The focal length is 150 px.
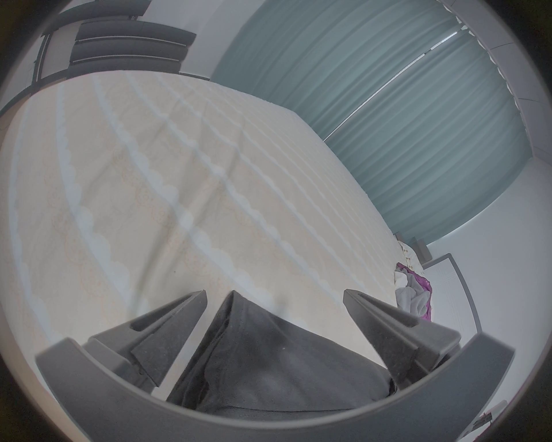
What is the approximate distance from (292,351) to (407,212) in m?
1.85

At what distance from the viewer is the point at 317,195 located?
0.36 m

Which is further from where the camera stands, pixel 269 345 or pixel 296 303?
pixel 296 303

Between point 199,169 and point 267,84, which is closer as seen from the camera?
point 199,169

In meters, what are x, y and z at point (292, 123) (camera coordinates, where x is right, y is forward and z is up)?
(0.085, 0.692, 0.508)

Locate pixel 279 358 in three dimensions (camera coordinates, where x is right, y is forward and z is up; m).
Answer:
(0.003, 0.099, -0.117)

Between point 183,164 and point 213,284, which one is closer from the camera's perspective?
point 213,284

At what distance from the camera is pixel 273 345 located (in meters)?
0.10

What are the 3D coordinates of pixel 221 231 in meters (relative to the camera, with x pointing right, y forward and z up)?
(-0.056, 0.149, -0.010)

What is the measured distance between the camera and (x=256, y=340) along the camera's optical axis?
9.8cm

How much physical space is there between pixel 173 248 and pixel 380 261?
1.979 feet

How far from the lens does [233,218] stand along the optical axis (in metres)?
0.17

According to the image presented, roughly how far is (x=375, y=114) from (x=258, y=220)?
155.0 cm

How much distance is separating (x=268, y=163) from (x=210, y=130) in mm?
124

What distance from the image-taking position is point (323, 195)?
0.39 metres

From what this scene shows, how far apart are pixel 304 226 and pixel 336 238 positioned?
10.3 cm

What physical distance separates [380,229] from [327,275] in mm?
757

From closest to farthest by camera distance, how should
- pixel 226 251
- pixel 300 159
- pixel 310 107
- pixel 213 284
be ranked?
pixel 213 284 < pixel 226 251 < pixel 300 159 < pixel 310 107

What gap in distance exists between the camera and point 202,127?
0.692 feet

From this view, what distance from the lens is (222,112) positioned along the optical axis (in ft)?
0.94

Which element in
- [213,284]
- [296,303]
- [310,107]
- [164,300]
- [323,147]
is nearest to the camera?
[164,300]

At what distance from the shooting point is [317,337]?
14.0 centimetres

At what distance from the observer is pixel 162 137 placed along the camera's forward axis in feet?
0.49
